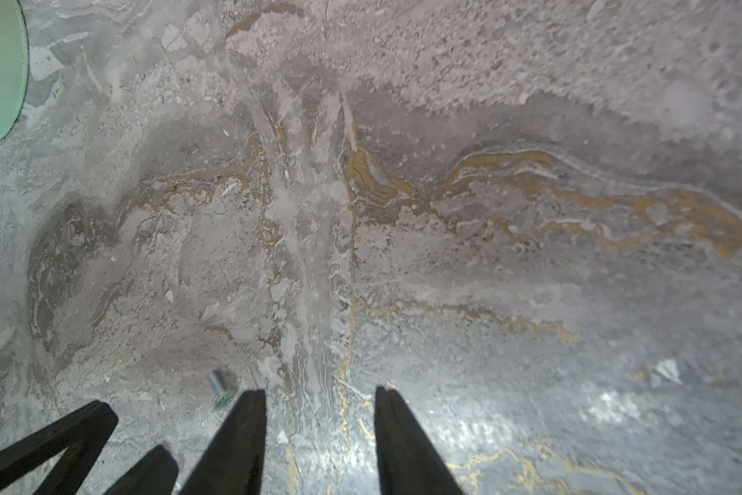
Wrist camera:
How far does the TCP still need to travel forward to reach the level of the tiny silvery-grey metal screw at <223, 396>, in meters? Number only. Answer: 0.054
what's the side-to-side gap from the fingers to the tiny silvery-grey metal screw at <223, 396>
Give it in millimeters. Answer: 51 left
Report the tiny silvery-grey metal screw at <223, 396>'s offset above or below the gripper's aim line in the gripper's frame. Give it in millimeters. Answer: 69 down
